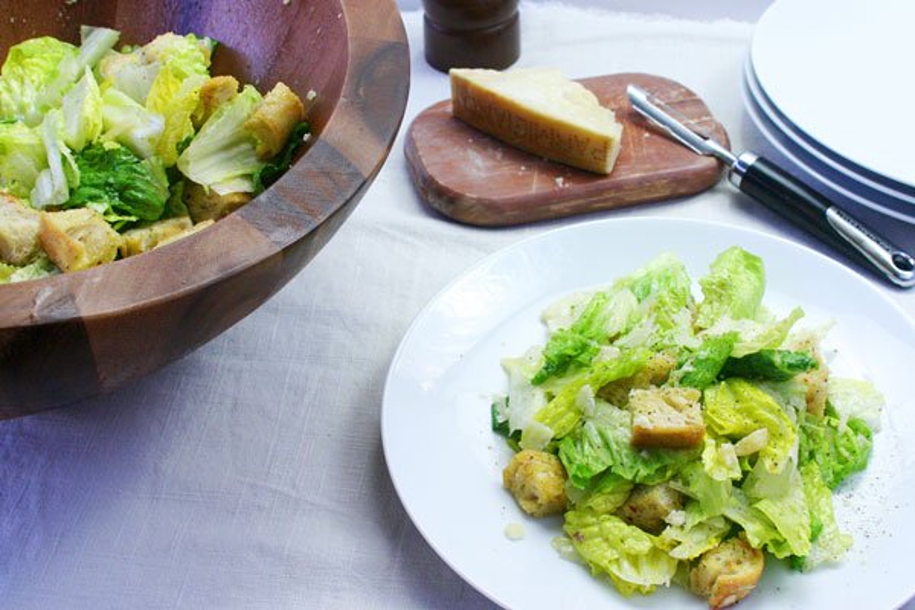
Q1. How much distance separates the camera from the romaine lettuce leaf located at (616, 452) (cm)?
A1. 78.2

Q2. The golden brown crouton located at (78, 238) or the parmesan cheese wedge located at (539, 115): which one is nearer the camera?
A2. golden brown crouton

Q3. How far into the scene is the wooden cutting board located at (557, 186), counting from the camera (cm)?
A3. 99.5

